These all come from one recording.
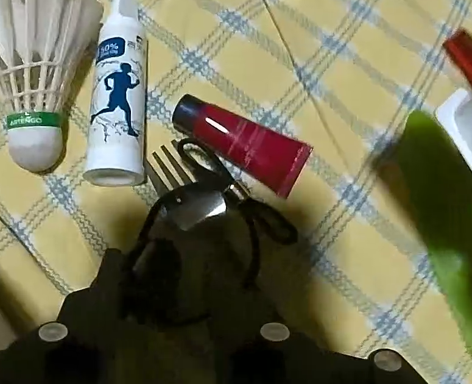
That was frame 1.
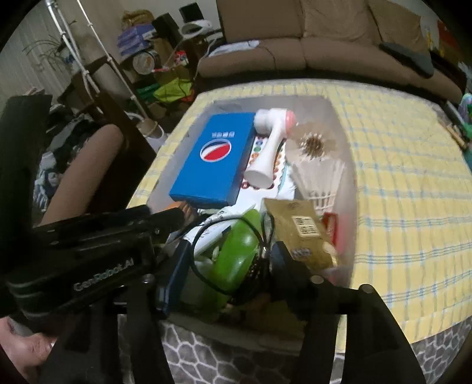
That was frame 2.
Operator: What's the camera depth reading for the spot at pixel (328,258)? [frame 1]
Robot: 0.146 meters
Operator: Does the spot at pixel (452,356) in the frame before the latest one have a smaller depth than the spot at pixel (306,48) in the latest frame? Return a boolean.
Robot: true
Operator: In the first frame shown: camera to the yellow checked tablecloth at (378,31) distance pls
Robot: 0.170 meters
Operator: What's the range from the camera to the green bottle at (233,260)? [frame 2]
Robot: 0.152 meters
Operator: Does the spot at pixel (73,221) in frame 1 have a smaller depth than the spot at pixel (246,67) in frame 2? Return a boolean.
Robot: true
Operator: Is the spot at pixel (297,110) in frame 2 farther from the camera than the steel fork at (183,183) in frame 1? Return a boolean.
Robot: true
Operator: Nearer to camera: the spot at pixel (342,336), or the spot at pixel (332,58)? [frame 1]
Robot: the spot at pixel (342,336)
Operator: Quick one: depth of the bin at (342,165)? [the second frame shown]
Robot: 0.162 meters
